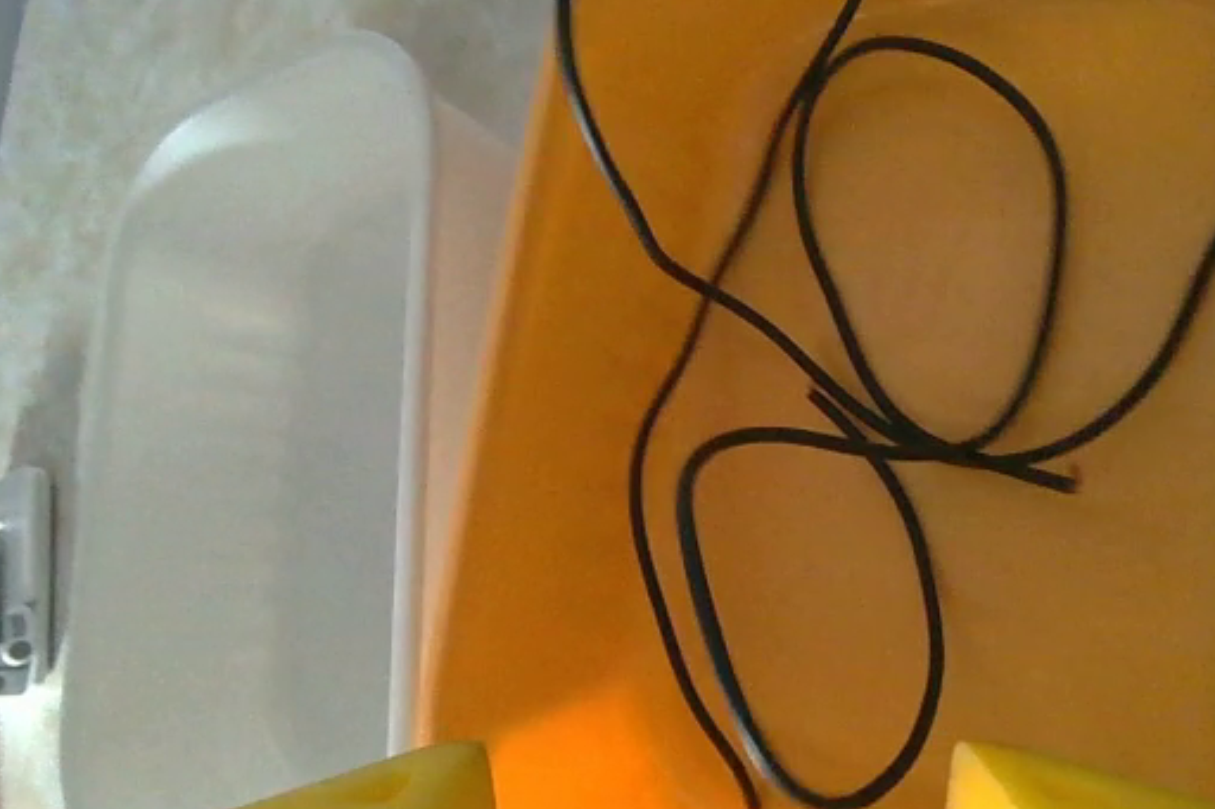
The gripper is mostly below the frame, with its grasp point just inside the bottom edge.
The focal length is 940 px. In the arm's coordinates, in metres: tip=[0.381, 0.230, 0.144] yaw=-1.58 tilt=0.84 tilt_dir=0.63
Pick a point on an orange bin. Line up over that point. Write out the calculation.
Orange bin: at (1133, 618)
Spot straight below the gripper: (1045, 699)
Gap right in the image ≈ 0.019 m
Gap up in the image ≈ 0.016 m
Image right, in the arm's axes = (cos(yaw), sin(yaw)) = (cos(-1.58), sin(-1.58)) = (-0.009, -1.000)
Image up, in the arm's axes = (-sin(yaw), cos(yaw)) = (1.000, -0.009)
Move = gap right × image right + gap up × image up = 0.019 × (-0.009, -1.000) + 0.016 × (1.000, -0.009) = (0.016, -0.019) m
Goal = tip + move = (0.381, 0.230) + (0.016, -0.019) = (0.397, 0.211) m
Distance to move = √(0.016² + (-0.019)²) = 0.025 m
Lined up before the move (within 0.02 m)? 0.025 ≥ 0.02, so no
